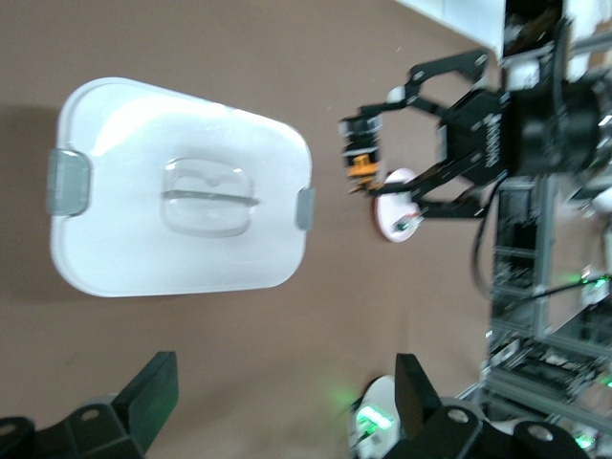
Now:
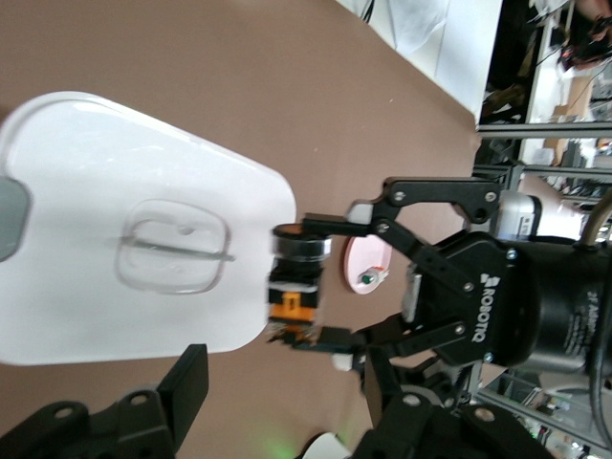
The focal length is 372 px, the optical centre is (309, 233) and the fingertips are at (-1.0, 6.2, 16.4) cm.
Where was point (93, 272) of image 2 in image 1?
[146, 222]
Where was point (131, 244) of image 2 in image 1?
[172, 195]
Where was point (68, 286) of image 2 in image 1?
[129, 233]
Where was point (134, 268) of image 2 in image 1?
[178, 217]
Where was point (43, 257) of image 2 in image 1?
[107, 211]
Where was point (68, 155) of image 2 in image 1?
[111, 128]
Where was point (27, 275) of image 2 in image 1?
[97, 225]
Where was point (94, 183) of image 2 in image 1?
[134, 149]
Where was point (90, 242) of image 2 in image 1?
[139, 197]
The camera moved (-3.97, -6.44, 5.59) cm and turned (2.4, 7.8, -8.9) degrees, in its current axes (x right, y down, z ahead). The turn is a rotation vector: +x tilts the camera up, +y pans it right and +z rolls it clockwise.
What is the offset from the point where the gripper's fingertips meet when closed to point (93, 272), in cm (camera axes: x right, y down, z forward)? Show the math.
In image 1: (146, 222)
Lens distortion: small
Corrected for the turn = (146, 222) rotated by (-2.4, -7.8, 8.9) degrees = (85, 206)
Disparity in y = 206 − 272 = -66 px
Pixels from centre = 206 − 233 = -27 px
Depth = (focal length × move down − pixels from centre × move ahead) / disparity = (372 × (-6.44) − (-27) × 5.59) / (-66) = (-2395.68 − (-150.93)) / (-66) = -2244.75 / (-66) = 34.0 cm
Right of the camera ≈ -19.9 cm
Down from the camera ≈ 3.6 cm
Offset = (right, down, depth) − fingertips = (-19.9, 3.6, 34.0) − (-1.0, 6.2, 16.4) = (-18.9, -2.6, 17.6) cm
If I closed now, would that point be between the fingertips? no
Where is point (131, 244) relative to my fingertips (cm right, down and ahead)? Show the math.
In image 1: (172, 195)
Lens distortion: small
Corrected for the turn = (172, 195) rotated by (-2.4, -7.8, 8.9) degrees = (119, 183)
Disparity in y = 183 − 244 = -61 px
Pixels from centre = 183 − 233 = -50 px
Depth = (focal length × move down − pixels from centre × move ahead) / disparity = (372 × (-6.44) − (-50) × 5.59) / (-61) = (-2395.68 − (-279.5)) / (-61) = -2116.18 / (-61) = 34.7 cm
Right of the camera = (x − centre x) × depth / focal length = (131 − 309) × 34.7 / 372 = -16.6 cm
Down from the camera = (y − centre y) × depth / focal length = (244 − 233) × 34.7 / 372 = 1.0 cm
Offset = (right, down, depth) − fingertips = (-16.6, 1.0, 34.7) − (-1.0, 6.2, 16.4) = (-15.6, -5.2, 18.3) cm
If I closed now, would that point be between the fingertips? no
